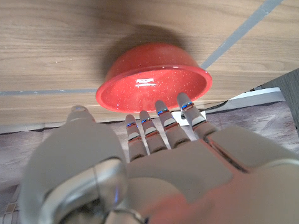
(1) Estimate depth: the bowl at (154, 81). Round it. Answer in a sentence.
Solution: From where the picture was taken, the bowl at (154, 81) is about 25 cm away.
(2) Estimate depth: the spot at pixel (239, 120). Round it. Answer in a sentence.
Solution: From where the picture was taken, the spot at pixel (239, 120) is about 61 cm away.
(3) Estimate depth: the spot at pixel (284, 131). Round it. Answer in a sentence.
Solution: From where the picture was taken, the spot at pixel (284, 131) is about 59 cm away.
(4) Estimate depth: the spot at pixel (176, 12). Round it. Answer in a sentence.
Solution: From where the picture was taken, the spot at pixel (176, 12) is about 15 cm away.
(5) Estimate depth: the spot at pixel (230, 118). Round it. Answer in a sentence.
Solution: From where the picture was taken, the spot at pixel (230, 118) is about 62 cm away.
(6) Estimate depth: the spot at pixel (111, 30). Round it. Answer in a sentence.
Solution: From where the picture was taken, the spot at pixel (111, 30) is about 15 cm away.
